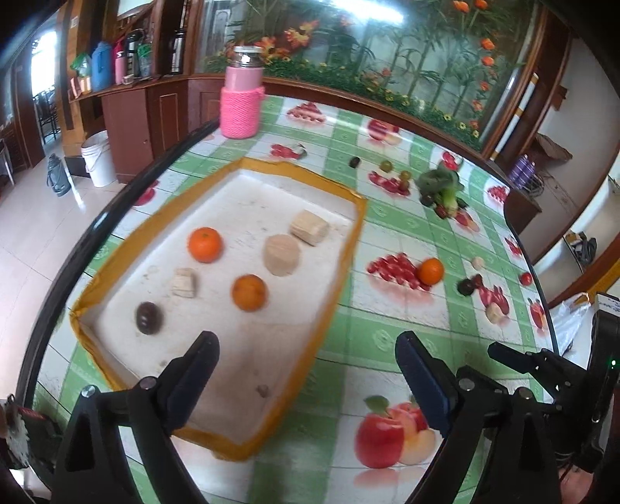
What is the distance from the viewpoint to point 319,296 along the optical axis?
0.230 meters

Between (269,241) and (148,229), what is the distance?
0.409 ft

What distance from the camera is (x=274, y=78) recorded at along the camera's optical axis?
2.979ft

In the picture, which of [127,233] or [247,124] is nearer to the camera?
[127,233]

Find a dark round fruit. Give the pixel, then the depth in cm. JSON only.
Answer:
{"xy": [148, 318], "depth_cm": 15.9}

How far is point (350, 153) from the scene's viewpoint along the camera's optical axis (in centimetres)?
44.7

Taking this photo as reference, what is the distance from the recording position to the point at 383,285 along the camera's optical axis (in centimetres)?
25.9

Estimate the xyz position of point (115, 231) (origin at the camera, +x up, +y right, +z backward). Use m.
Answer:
(0.044, -0.233, -0.220)

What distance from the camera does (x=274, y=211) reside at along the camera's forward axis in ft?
0.946

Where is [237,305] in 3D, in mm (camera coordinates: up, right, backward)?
(-33, -59, -197)

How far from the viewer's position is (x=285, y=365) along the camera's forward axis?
183mm

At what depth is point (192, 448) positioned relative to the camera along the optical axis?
0.126m

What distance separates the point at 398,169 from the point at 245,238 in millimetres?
381

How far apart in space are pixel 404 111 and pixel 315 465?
4.593ft

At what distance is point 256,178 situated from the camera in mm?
315

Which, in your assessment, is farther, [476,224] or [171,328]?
[476,224]

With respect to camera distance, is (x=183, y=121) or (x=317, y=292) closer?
(x=317, y=292)

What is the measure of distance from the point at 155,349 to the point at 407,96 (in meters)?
1.419
